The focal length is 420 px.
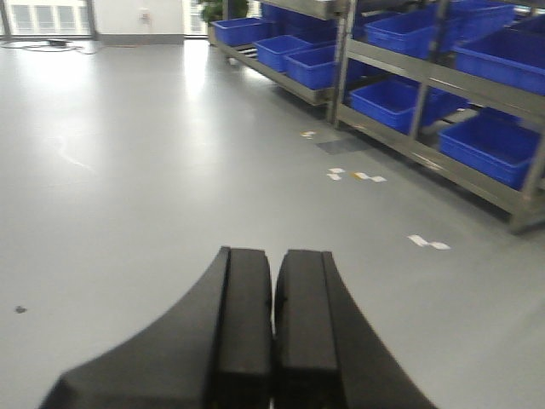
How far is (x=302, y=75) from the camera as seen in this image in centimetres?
226.1

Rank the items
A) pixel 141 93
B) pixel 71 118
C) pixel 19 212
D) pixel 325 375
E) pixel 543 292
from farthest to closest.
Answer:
pixel 141 93 > pixel 71 118 > pixel 19 212 > pixel 543 292 > pixel 325 375

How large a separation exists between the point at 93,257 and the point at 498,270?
1.46m

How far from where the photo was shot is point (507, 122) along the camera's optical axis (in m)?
1.82

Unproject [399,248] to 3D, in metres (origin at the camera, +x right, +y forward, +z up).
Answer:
(0.529, 1.632, -0.240)

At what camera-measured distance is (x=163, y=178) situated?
2.01 metres

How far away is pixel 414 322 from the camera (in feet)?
4.29

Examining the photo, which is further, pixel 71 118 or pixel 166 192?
pixel 71 118

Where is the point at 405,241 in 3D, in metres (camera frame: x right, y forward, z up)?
(0.565, 1.669, -0.218)

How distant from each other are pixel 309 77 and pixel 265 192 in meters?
0.69

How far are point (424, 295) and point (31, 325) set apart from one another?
1221mm

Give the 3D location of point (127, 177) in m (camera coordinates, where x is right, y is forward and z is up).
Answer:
(-0.641, 2.000, 0.041)

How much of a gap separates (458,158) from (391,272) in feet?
1.96

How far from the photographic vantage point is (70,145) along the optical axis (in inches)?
89.42

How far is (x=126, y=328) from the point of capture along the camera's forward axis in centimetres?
123.2

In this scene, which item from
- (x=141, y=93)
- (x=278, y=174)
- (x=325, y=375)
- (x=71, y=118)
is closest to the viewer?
(x=325, y=375)

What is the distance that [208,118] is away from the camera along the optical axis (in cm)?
311.6

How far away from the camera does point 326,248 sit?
5.252 ft

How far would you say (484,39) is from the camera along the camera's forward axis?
1.73 m

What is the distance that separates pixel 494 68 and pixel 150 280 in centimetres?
140.5

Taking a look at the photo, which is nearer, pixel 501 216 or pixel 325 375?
pixel 325 375

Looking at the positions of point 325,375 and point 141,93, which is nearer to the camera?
point 325,375

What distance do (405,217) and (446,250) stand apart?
0.24 metres
